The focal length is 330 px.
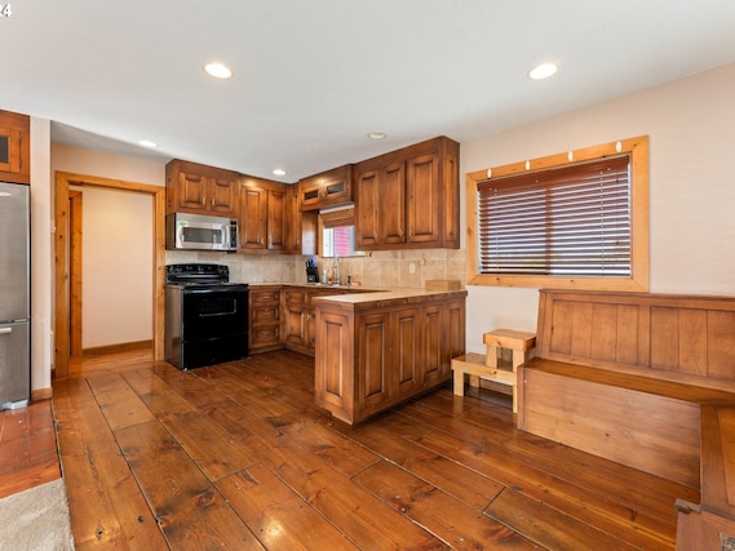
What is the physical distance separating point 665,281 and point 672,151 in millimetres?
929

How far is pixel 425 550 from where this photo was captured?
1379 millimetres

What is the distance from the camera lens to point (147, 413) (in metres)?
2.66

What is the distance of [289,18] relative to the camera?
1708 millimetres

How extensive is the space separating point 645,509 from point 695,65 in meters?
2.67

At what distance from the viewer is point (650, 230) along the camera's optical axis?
2442mm

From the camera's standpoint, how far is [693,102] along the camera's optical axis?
7.44ft

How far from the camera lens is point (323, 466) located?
1.97 meters

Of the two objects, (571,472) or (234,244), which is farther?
(234,244)

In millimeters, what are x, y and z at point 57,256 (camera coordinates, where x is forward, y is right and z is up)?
(3460, -3254, 204)

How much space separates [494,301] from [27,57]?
12.7ft

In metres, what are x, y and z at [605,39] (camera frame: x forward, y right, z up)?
(1.86, 1.34, 1.33)

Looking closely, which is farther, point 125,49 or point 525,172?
point 525,172

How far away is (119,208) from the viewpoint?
4.72 metres

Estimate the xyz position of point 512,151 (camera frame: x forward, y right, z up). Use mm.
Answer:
(3089, 1351, 1159)

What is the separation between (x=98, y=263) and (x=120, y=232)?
1.69 ft

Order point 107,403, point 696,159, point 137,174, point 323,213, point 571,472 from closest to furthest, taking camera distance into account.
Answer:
point 571,472 → point 696,159 → point 107,403 → point 137,174 → point 323,213

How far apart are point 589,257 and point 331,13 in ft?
8.32

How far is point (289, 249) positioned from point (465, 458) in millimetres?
3838

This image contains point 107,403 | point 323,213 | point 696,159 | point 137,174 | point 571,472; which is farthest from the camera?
point 323,213

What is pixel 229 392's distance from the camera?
3.11 meters

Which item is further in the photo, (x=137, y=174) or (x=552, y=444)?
(x=137, y=174)

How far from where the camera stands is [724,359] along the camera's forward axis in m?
1.99
